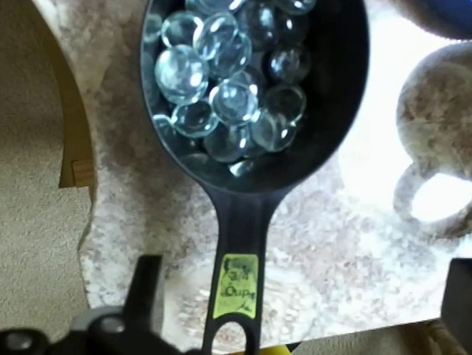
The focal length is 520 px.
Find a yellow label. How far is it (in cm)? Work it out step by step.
Location: (236, 293)
Endpoints: (234, 312), (238, 254)
Size in the image = √((238 - 234)² + (312 - 254)²) = 58 px
Physical size ≈ 2.3 cm
Depth = focal length × physical size / size in the image = 520 × 2.3 / 58 = 20.6 cm
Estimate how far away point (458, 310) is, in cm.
15.1
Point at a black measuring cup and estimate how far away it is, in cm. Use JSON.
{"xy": [245, 195], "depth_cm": 19.0}
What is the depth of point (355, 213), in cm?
24.2
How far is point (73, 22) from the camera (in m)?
0.20
